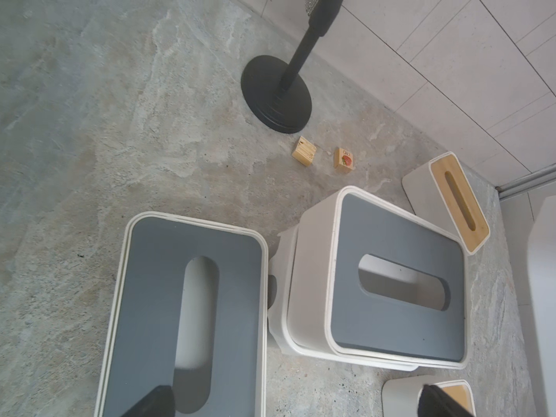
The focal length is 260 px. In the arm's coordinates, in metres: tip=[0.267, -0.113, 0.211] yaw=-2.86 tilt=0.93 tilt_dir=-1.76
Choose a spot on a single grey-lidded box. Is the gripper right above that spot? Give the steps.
Single grey-lidded box: at (154, 308)
Spot straight below the gripper: (203, 364)
Offset right in the image: about -0.044 m
Offset up in the image: about 0.041 m
Image right, in the arm's axes = (cos(yaw), sin(yaw)) = (cos(-2.86), sin(-2.86)) = (-0.961, -0.278)
Image up, in the arm's axes = (-sin(yaw), cos(yaw)) = (0.278, -0.961)
Move = offset right * image right + offset up * image up = -0.044 * (-0.961, -0.278) + 0.041 * (0.278, -0.961) = (0.054, -0.027) m
Goal = tip + move = (0.267, -0.113) + (0.054, -0.027) = (0.321, -0.140) m
Distance to move = sqrt(0.054^2 + (-0.027)^2) = 0.060 m
Lined up (within 0.02 m)? 0.060 >= 0.02, so no
